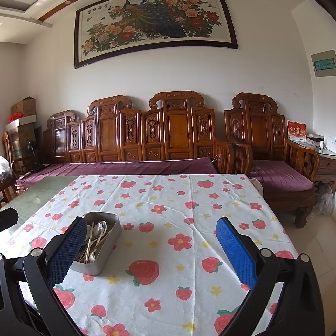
The tin at pixel 103,264 to the spot at 274,86, how far?
Answer:
196.8 centimetres
what is distance of the tin at pixel 103,264 to the camera
Answer:
32.6 centimetres
Does the spot at 191,265 or the spot at 67,100 sit farther from the camera?
Answer:
The spot at 67,100
As seen in the photo, which lies farther from the camera: the spot at 274,86 or the spot at 59,176?
Answer:
The spot at 274,86
How far into the scene is the spot at 55,216, counting from the camera?
Answer:
52.7 centimetres
